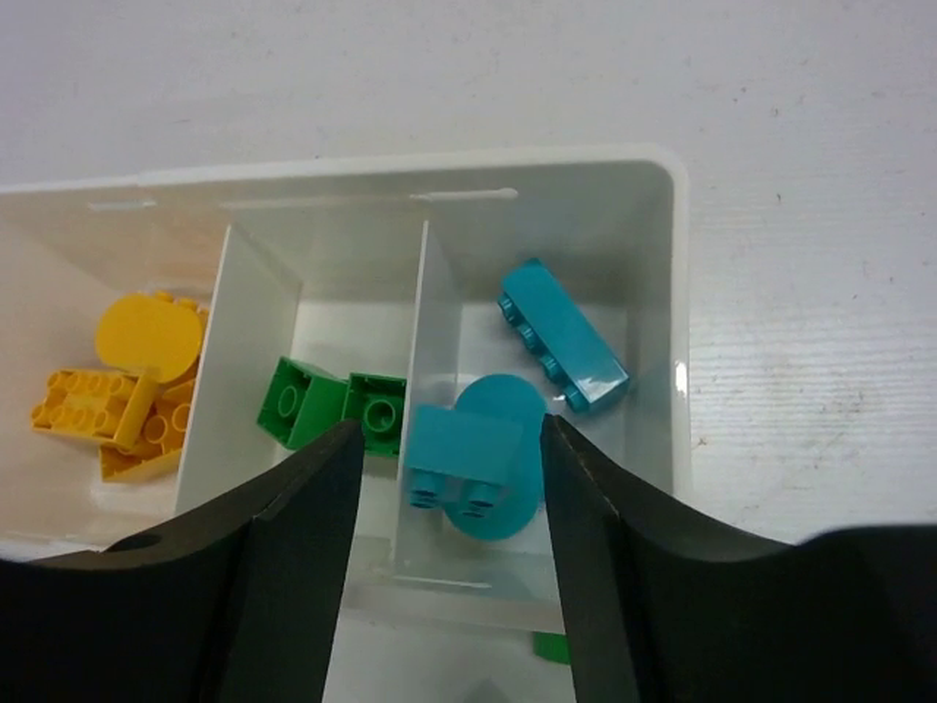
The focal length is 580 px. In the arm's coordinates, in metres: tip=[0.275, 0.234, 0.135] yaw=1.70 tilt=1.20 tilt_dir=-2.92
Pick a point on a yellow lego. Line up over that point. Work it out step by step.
Yellow lego: at (98, 406)
Going straight down, the gripper lands at: (499, 462)
Gap right in the picture ~ -0.180 m
Gap up in the picture ~ 0.033 m
Picture right, in the arm's axes = (cos(yaw), sin(yaw)) = (cos(1.70), sin(1.70)) = (-0.129, 0.992)
Picture up, in the arm's axes = (-sin(yaw), cos(yaw)) = (-0.992, -0.129)
Move = gap right * picture right + gap up * picture up = -0.180 * (-0.129, 0.992) + 0.033 * (-0.992, -0.129) = (-0.010, -0.183) m
New position = tip + move = (0.275, 0.234) + (-0.010, -0.183) = (0.265, 0.051) m
Distance to move = sqrt((-0.010)**2 + (-0.183)**2) = 0.183 m
Lined up before moving (within 0.02 m)? 0.183 >= 0.02, so no
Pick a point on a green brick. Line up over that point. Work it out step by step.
Green brick: at (303, 402)
Going straight down, the gripper lands at: (499, 462)
Gap right in the picture ~ -0.077 m
Gap up in the picture ~ 0.026 m
Picture right, in the arm's axes = (cos(yaw), sin(yaw)) = (cos(1.70), sin(1.70)) = (-0.129, 0.992)
Picture up, in the arm's axes = (-sin(yaw), cos(yaw)) = (-0.992, -0.129)
Move = gap right * picture right + gap up * picture up = -0.077 * (-0.129, 0.992) + 0.026 * (-0.992, -0.129) = (-0.016, -0.080) m
New position = tip + move = (0.275, 0.234) + (-0.016, -0.080) = (0.259, 0.154) m
Distance to move = sqrt((-0.016)**2 + (-0.080)**2) = 0.082 m
Lined up before moving (within 0.02 m)? 0.082 >= 0.02, so no
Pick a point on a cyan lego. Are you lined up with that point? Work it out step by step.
Cyan lego: at (577, 359)
Going straight down, the gripper lands at: (499, 462)
Gap right in the picture ~ 0.029 m
Gap up in the picture ~ 0.040 m
Picture right, in the arm's axes = (cos(yaw), sin(yaw)) = (cos(1.70), sin(1.70)) = (-0.129, 0.992)
Picture up, in the arm's axes = (-sin(yaw), cos(yaw)) = (-0.992, -0.129)
Move = gap right * picture right + gap up * picture up = 0.029 * (-0.129, 0.992) + 0.040 * (-0.992, -0.129) = (-0.043, 0.024) m
New position = tip + move = (0.275, 0.234) + (-0.043, 0.024) = (0.232, 0.258) m
Distance to move = sqrt((-0.043)**2 + 0.024**2) = 0.049 m
Lined up (within 0.02 m)? 0.049 >= 0.02, so no
